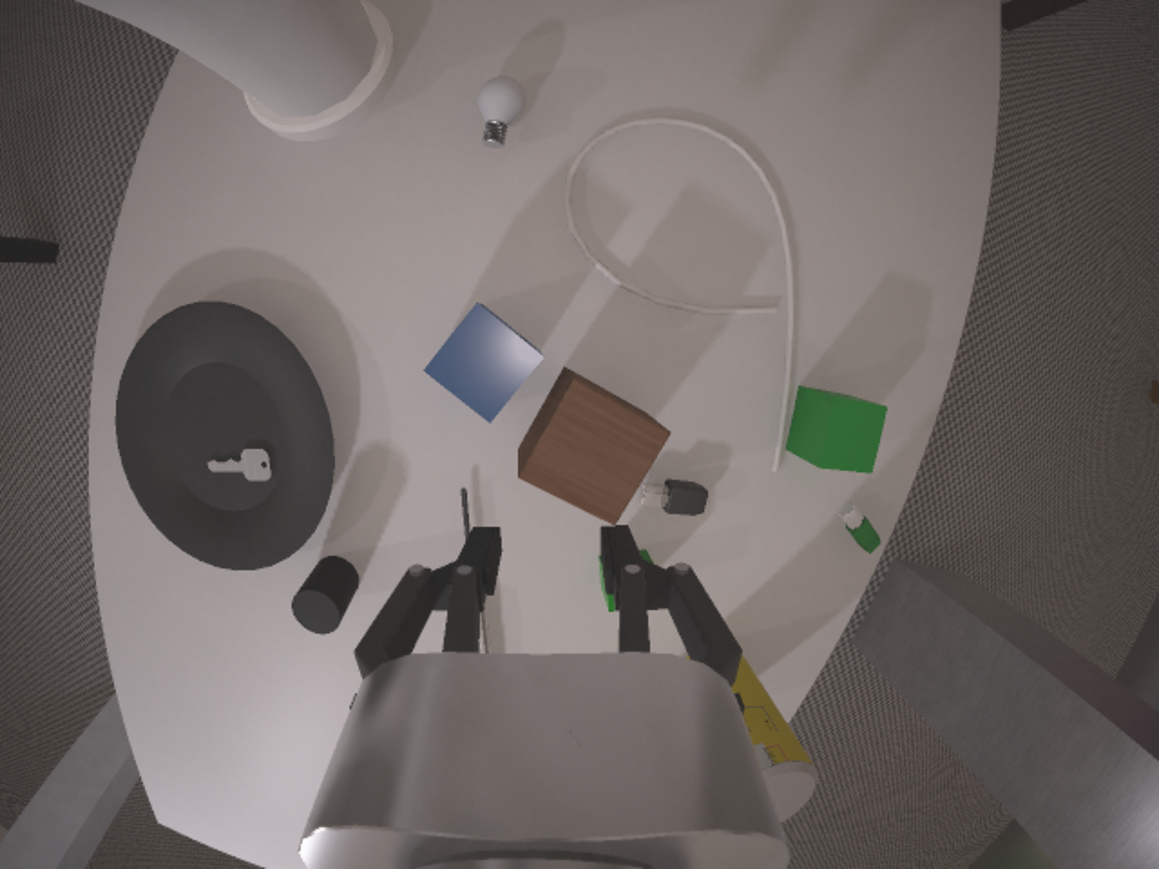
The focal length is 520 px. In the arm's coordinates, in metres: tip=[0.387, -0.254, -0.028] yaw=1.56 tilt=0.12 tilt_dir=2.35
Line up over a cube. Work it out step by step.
Cube: pixel (484, 362)
Spot straight below the gripper: (542, 489)
Offset right in the picture ≈ -0.025 m
Offset up in the picture ≈ 0.058 m
Picture right, in the arm's axes = (cos(yaw), sin(yaw)) = (cos(1.56), sin(1.56)) = (0.011, 1.000)
Picture up, in the arm's axes = (-sin(yaw), cos(yaw)) = (-1.000, 0.011)
Move = offset right × picture right + offset up × picture up = -0.025 × (0.011, 1.000) + 0.058 × (-1.000, 0.011) = (-0.058, -0.024) m
Goal = tip + move = (0.387, -0.254) + (-0.058, -0.024) = (0.329, -0.278) m
Length of the move = √((-0.058)² + (-0.024)²) = 0.063 m
Lined up before moving (within 0.02 m)? 0.063 ≥ 0.02, so no
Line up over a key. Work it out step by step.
Key: pixel (247, 464)
Spot straight below the gripper: (542, 489)
Offset right in the picture ≈ -0.172 m
Offset up in the picture ≈ 0.003 m
Picture right, in the arm's axes = (cos(yaw), sin(yaw)) = (cos(1.56), sin(1.56)) = (0.011, 1.000)
Picture up, in the arm's axes = (-sin(yaw), cos(yaw)) = (-1.000, 0.011)
Move = offset right × picture right + offset up × picture up = -0.172 × (0.011, 1.000) + 0.003 × (-1.000, 0.011) = (-0.005, -0.172) m
Goal = tip + move = (0.387, -0.254) + (-0.005, -0.172) = (0.382, -0.426) m
Length of the move = √((-0.005)² + (-0.172)²) = 0.172 m
Lined up before moving (within 0.02 m)? 0.172 ≥ 0.02, so no
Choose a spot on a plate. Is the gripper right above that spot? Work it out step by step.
Plate: pixel (221, 411)
Spot straight below the gripper: (542, 489)
Offset right in the picture ≈ -0.187 m
Offset up in the picture ≈ 0.035 m
Picture right, in the arm's axes = (cos(yaw), sin(yaw)) = (cos(1.56), sin(1.56)) = (0.011, 1.000)
Picture up, in the arm's axes = (-sin(yaw), cos(yaw)) = (-1.000, 0.011)
Move = offset right × picture right + offset up × picture up = -0.187 × (0.011, 1.000) + 0.035 × (-1.000, 0.011) = (-0.037, -0.187) m
Goal = tip + move = (0.387, -0.254) + (-0.037, -0.187) = (0.350, -0.441) m
Length of the move = √((-0.037)² + (-0.187)²) = 0.191 m
Lined up (within 0.02 m)? 0.191 ≥ 0.02, so no
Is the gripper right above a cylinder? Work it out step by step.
Cylinder: pixel (326, 594)
Spot straight below the gripper: (542, 489)
Offset right in the picture ≈ -0.118 m
Offset up in the picture ≈ -0.061 m
Picture right, in the arm's axes = (cos(yaw), sin(yaw)) = (cos(1.56), sin(1.56)) = (0.011, 1.000)
Picture up, in the arm's axes = (-sin(yaw), cos(yaw)) = (-1.000, 0.011)
Move = offset right × picture right + offset up × picture up = -0.118 × (0.011, 1.000) + (-0.061) × (-1.000, 0.011) = (0.060, -0.119) m
Goal = tip + move = (0.387, -0.254) + (0.060, -0.119) = (0.447, -0.373) m
Length of the move = √(0.060² + (-0.119)²) = 0.133 m
Lined up (within 0.02 m)? 0.133 ≥ 0.02, so no
